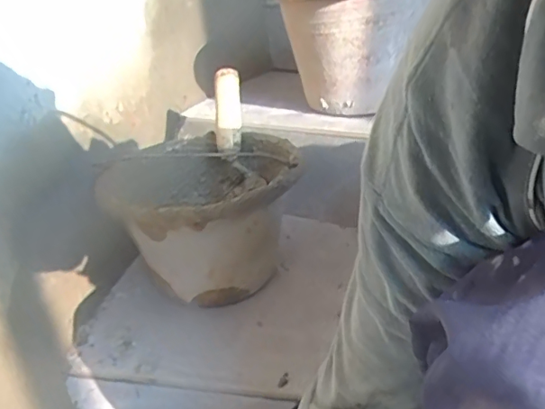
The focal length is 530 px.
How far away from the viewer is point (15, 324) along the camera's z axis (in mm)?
547

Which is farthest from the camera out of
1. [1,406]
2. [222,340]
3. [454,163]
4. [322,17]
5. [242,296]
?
[322,17]

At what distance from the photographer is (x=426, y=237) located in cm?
25.8

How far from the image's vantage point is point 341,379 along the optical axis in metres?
0.335

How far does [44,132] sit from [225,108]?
24.7 centimetres

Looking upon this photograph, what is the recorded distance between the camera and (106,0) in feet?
2.171

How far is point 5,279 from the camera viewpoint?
539 mm

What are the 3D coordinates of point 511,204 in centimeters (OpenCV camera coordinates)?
(10.2, 0.0, 22.5)

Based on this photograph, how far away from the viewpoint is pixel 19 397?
20.96 inches

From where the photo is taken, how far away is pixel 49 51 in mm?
542

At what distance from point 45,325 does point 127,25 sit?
0.423 metres

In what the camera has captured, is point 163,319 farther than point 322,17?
No

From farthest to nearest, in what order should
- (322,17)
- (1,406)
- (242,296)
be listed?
(322,17)
(242,296)
(1,406)

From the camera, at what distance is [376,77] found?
2.516ft

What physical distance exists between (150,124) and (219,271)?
0.351 metres

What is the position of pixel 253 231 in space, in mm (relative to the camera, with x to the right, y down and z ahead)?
(-22, 32, 625)

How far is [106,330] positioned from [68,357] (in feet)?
0.186

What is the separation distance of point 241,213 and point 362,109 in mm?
328

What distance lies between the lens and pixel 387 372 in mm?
305

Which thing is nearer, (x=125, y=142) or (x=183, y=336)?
(x=183, y=336)

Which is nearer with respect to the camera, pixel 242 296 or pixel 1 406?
pixel 1 406

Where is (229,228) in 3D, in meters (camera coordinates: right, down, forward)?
(-0.049, 0.027, 0.594)

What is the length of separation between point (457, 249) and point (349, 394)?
0.436 feet
